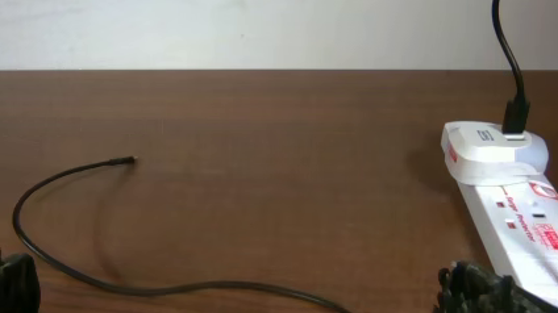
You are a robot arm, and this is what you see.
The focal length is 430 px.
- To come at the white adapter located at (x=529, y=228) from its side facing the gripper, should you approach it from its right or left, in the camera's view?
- Left.
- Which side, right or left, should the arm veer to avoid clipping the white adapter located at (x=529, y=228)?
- Left.
